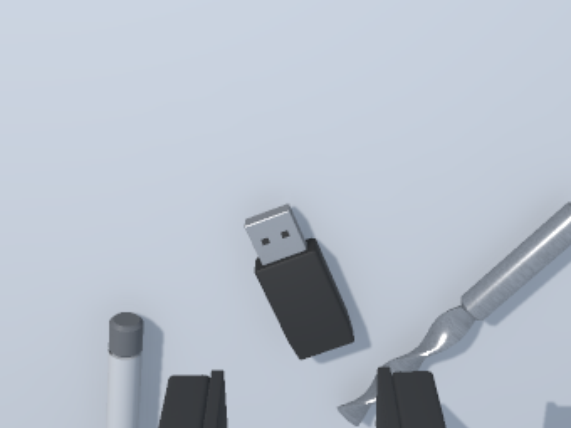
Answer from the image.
In this image, the depth of the plug located at (298, 284) is roughly 217 millimeters.
From the viewpoint of this photo, the spot at pixel (561, 59) is 199 millimeters away.
As far as I can tell, the spot at pixel (121, 370) is 227 millimeters from the camera.
